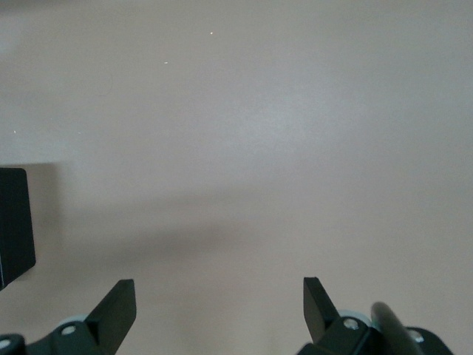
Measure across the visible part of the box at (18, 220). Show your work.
Actual size ≈ 22.2 cm
Edge pixels: (18, 168), (18, 276)
Size in pixels = 276 - 168 = 108 px
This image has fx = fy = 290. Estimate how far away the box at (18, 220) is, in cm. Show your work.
Depth = focal length × actual size / size in pixels = 290 × 22.2 / 108 = 59.6 cm
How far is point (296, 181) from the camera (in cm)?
62.3
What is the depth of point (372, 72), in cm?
60.1
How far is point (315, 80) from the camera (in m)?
0.603
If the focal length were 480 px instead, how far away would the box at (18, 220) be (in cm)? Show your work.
Depth = focal length × actual size / size in pixels = 480 × 22.2 / 108 = 98.7 cm
